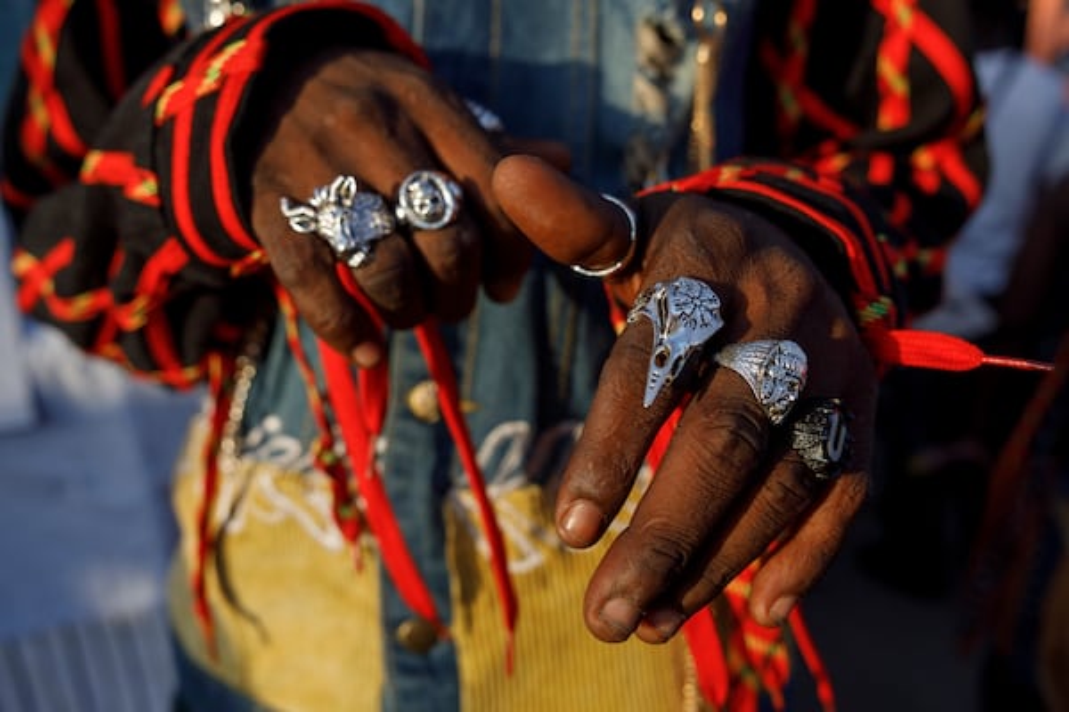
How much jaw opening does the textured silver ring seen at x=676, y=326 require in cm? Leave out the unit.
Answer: 2.4
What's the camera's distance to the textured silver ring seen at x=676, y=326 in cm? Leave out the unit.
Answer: 40.0
